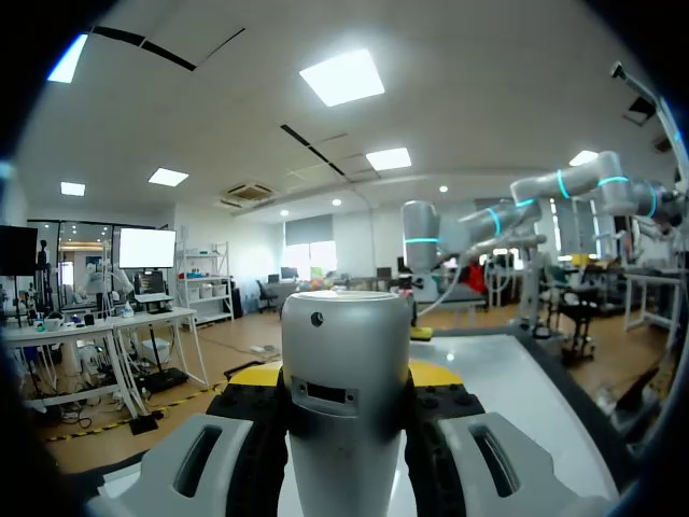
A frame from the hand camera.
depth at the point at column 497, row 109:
1.68m
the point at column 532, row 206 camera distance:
0.59m
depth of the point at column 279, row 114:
1.93m
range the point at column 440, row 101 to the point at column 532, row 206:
1.94m
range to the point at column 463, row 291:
1.86m
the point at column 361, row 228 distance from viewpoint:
5.60m
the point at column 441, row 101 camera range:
1.77m
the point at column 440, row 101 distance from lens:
1.78m
